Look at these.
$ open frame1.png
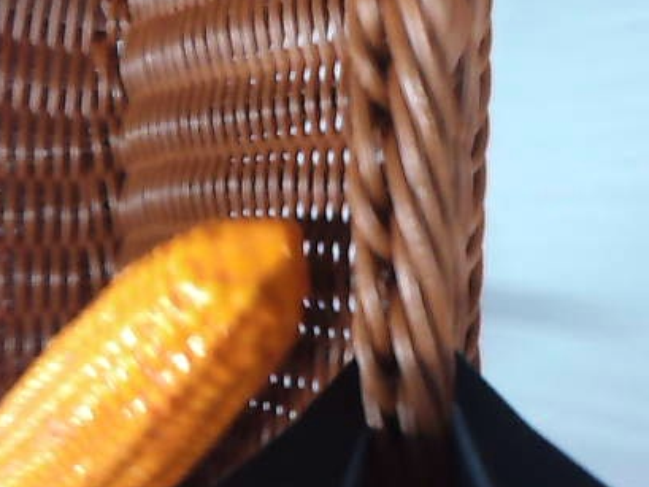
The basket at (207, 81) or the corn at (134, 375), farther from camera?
the basket
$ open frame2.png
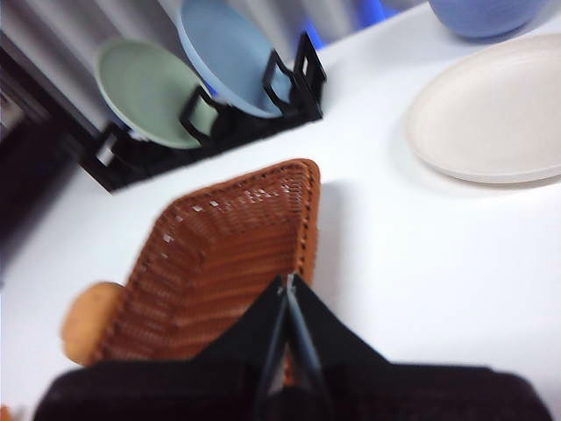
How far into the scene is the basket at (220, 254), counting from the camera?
42.8 centimetres
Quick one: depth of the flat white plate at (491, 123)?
37.8 centimetres
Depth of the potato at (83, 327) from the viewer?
37.7 centimetres
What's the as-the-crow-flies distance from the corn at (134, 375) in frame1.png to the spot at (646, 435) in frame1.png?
18.2 centimetres
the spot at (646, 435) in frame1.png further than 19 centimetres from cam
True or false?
true
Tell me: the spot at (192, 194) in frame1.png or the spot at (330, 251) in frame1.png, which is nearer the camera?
the spot at (330, 251) in frame1.png
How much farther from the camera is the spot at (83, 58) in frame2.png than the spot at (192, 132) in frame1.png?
49.9 centimetres
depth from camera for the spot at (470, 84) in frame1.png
10.5 centimetres
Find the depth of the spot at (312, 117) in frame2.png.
53.0 centimetres
